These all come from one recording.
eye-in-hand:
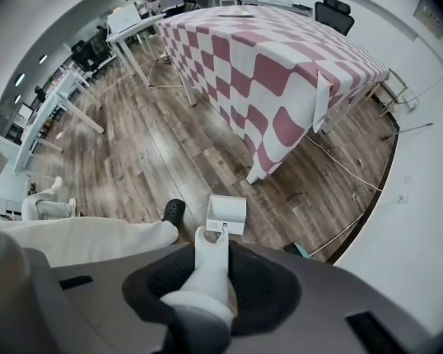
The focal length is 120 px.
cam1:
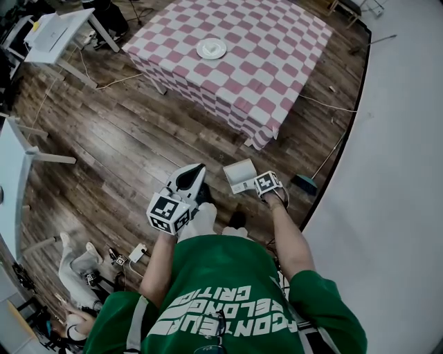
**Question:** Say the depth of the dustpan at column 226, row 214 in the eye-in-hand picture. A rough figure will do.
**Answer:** About 76cm from the camera.

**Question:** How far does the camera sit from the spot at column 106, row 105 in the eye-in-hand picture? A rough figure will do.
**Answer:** Approximately 127cm.

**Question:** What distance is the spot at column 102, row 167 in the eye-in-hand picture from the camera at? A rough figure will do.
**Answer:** The depth is 96cm.

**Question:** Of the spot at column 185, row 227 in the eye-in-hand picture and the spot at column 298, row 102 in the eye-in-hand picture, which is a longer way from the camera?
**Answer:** The spot at column 185, row 227 in the eye-in-hand picture is the farther one.

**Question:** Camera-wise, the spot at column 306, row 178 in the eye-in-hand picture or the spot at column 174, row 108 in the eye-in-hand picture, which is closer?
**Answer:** Looks like the spot at column 306, row 178 in the eye-in-hand picture.

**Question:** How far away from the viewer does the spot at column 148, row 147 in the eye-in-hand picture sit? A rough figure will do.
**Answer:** 98cm, roughly.

